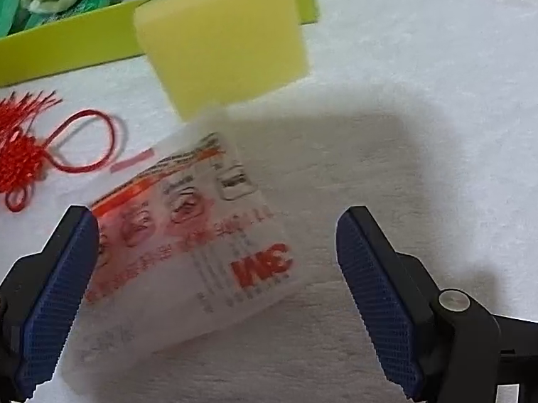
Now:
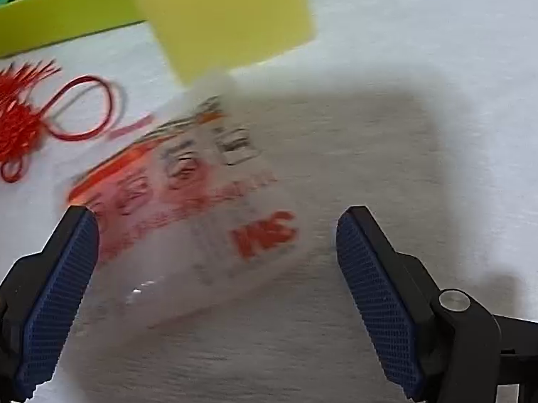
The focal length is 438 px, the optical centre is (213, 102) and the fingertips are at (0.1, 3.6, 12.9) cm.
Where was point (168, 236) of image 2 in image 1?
[171, 267]
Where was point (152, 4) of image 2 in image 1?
[153, 42]
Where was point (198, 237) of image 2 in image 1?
[200, 269]
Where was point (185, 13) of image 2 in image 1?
[185, 51]
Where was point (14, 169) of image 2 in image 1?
[18, 199]
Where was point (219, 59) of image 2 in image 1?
[217, 95]
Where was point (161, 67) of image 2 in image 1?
[161, 101]
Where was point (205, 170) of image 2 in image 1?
[205, 204]
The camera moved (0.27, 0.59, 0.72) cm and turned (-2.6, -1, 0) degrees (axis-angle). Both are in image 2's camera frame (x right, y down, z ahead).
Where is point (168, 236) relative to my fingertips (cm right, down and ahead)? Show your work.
Match in image 1: (171, 267)
Lens distortion: small
Without the rotation = (171, 267) rotated by (2.6, 1, 0) degrees = (179, 244)
Shift in x = 179 - 168 = 11 px
Pixels from centre = 179 - 213 = -34 px
Depth = (focal length · move right - pixels from centre · move ahead) / shift = (438 · 0.27 - (-34) · 0.72) / 11 = (118.26 - (-24.48)) / 11 = 142.74 / 11 = 13.0 cm
Right of the camera ≈ -1.4 cm
Down from the camera ≈ 4.1 cm
From the fingertips = (right, down, depth) - fingertips = (-1.4, 4.1, 13.0) - (0.1, 3.6, 12.9) = (-1.5, 0.5, 0.1) cm
If I closed now, would that point be between the fingertips? yes
